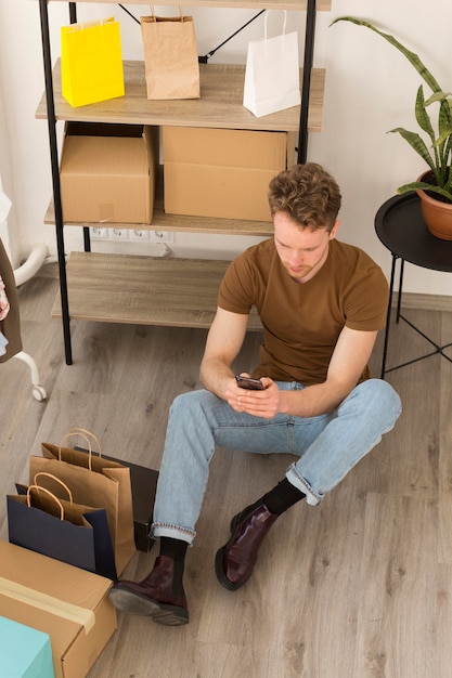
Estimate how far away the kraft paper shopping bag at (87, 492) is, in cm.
240.2
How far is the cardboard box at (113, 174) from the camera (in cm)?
282.2
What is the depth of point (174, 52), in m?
2.613
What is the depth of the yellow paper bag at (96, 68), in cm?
263.7
